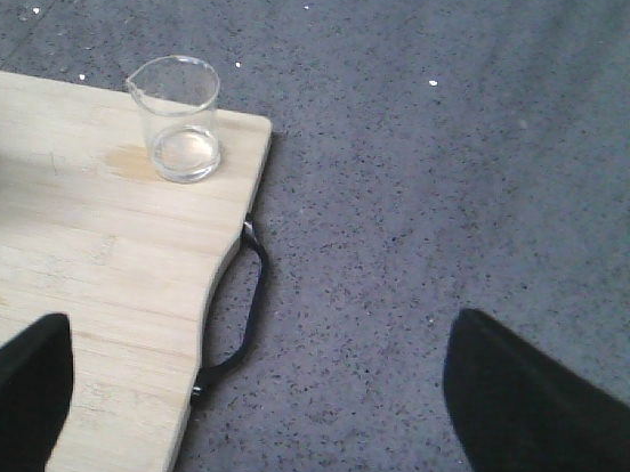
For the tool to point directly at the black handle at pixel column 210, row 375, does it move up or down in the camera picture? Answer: down
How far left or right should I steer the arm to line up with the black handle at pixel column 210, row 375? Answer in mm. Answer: left 27
